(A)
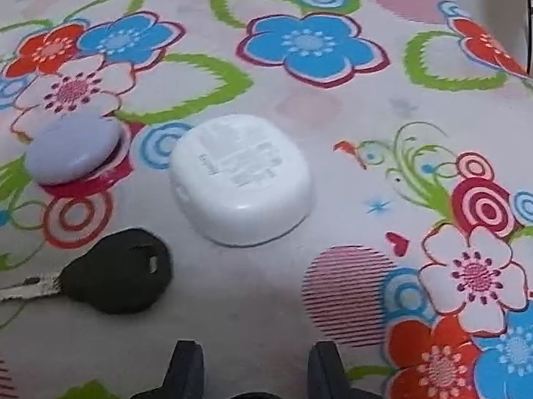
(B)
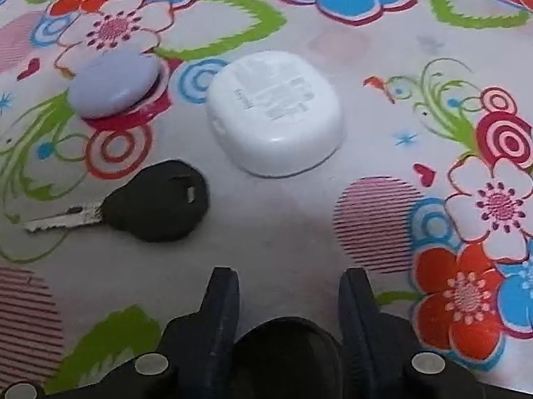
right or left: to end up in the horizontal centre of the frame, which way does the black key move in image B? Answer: right
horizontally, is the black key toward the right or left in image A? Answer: left
